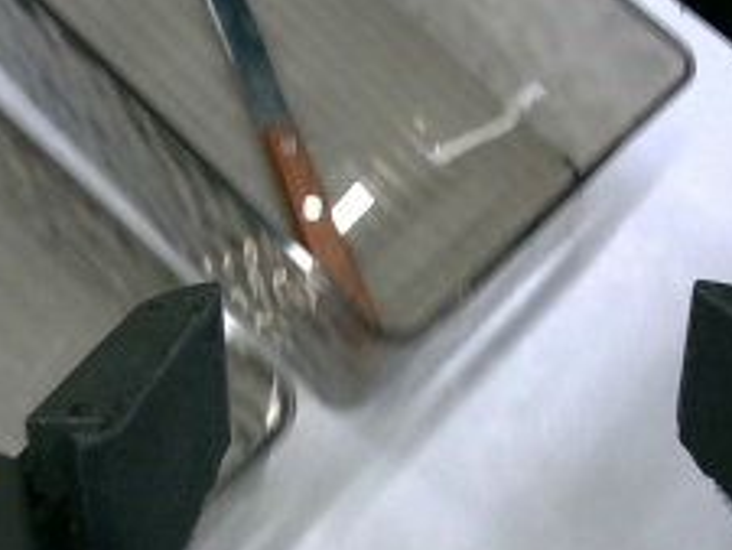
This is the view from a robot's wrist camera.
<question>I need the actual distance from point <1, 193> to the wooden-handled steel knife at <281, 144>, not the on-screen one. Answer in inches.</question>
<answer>~3.8 in.</answer>
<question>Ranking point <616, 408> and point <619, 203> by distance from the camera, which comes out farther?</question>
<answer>Point <619, 203>.</answer>
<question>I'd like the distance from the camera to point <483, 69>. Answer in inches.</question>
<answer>~11.9 in.</answer>
